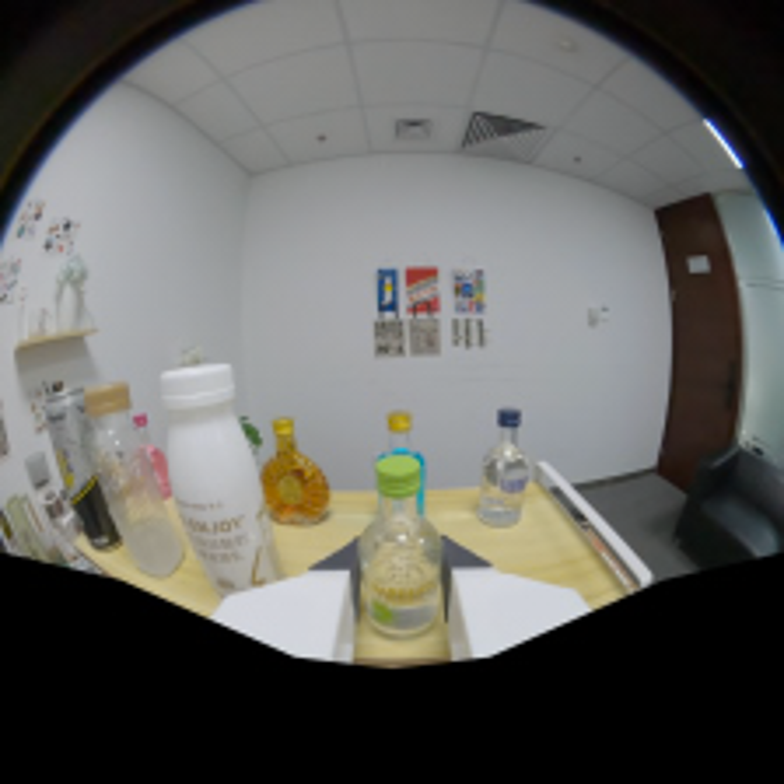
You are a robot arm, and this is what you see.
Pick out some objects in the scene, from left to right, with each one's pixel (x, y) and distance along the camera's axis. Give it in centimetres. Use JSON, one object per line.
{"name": "pink bottle", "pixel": [159, 463], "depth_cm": 25.6}
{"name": "white plastic bottle", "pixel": [211, 467], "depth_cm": 12.0}
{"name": "amber liquor bottle", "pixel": [295, 491], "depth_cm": 24.0}
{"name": "clear bottle blue cap", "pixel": [505, 418], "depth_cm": 22.3}

